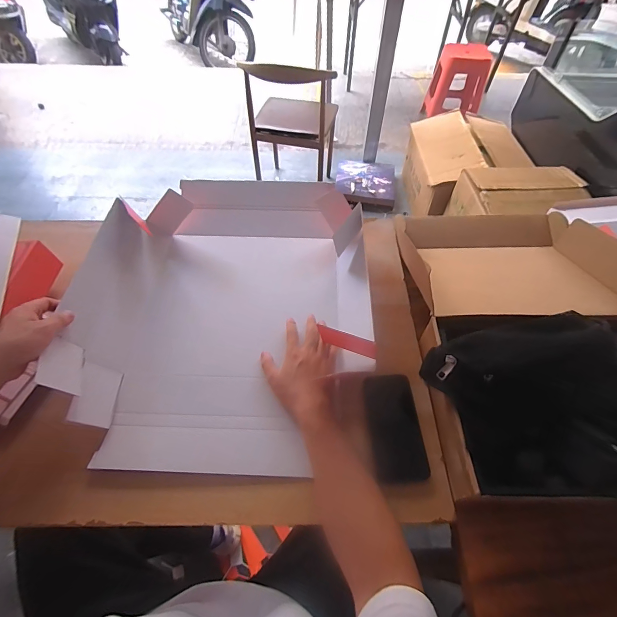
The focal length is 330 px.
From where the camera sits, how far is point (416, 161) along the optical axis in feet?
5.807

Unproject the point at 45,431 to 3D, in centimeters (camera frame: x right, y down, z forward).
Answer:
(-39.9, 18.7, 50.7)

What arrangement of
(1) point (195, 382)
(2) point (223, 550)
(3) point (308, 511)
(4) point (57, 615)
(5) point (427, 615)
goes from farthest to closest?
(2) point (223, 550) → (4) point (57, 615) → (1) point (195, 382) → (3) point (308, 511) → (5) point (427, 615)

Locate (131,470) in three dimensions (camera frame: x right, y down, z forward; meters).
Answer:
(-0.263, 0.240, 0.496)

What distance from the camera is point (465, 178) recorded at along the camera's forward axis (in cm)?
140.6

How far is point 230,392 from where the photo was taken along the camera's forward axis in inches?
22.08

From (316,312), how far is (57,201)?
73.11 inches

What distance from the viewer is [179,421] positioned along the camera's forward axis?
0.538 m

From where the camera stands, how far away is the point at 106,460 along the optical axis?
1.604 feet

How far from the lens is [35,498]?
461 millimetres

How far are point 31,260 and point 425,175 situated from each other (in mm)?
1576

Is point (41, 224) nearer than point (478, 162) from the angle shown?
Yes

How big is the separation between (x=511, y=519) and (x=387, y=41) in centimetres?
193.0

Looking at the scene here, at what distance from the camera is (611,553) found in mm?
447

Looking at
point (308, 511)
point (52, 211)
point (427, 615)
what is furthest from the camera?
point (52, 211)

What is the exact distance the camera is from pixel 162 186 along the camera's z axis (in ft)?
6.377

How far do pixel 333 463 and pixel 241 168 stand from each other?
6.534ft

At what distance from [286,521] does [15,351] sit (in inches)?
16.11

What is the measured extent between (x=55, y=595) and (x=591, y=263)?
1206 mm

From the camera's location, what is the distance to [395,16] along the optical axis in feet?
4.988

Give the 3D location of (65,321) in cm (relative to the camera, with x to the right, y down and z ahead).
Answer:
(-36.1, 2.0, 49.5)

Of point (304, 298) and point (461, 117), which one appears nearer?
point (304, 298)

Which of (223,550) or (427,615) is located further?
(223,550)
